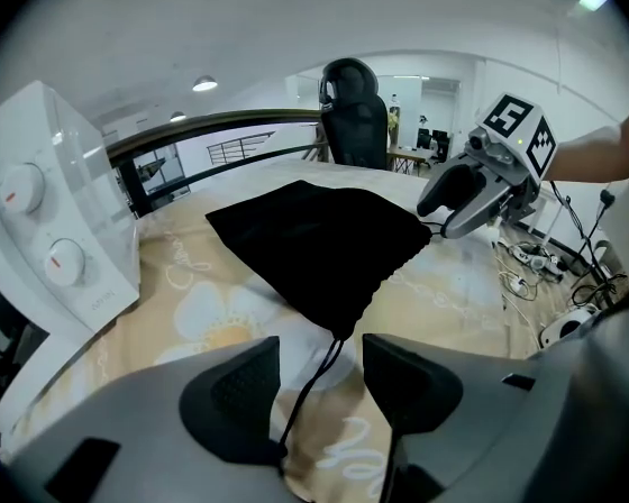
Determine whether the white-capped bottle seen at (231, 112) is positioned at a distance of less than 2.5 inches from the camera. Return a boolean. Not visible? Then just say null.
null

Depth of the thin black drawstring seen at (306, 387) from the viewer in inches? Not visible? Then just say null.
3.6 inches

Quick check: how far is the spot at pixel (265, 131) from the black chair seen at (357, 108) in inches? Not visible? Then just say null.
170.9 inches

